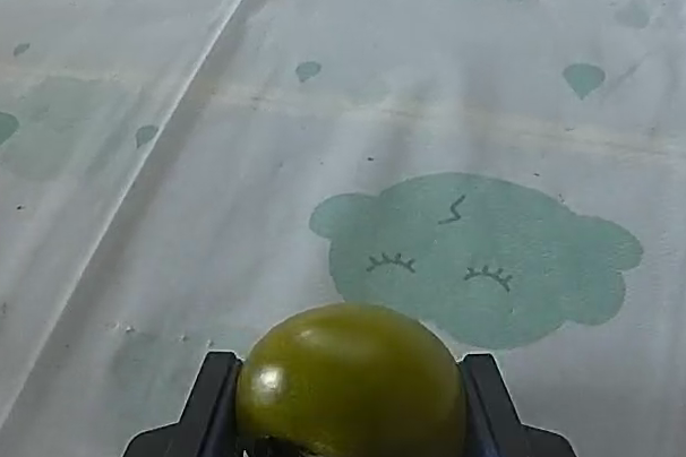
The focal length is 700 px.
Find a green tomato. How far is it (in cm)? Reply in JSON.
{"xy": [345, 393], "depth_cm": 9.9}
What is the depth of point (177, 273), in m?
0.161
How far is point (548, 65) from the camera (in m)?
0.187
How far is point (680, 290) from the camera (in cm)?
13.5
